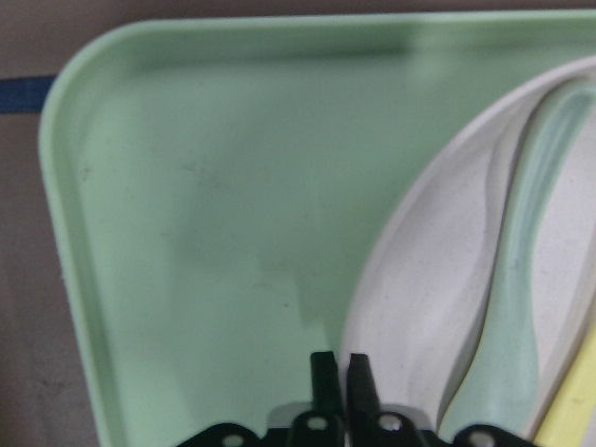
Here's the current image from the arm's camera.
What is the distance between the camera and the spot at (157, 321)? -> Roughly 18.1 cm.
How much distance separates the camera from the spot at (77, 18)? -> 16.0 cm or so.
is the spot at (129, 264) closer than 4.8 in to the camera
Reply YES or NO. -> NO
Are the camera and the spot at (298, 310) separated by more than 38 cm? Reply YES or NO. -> NO
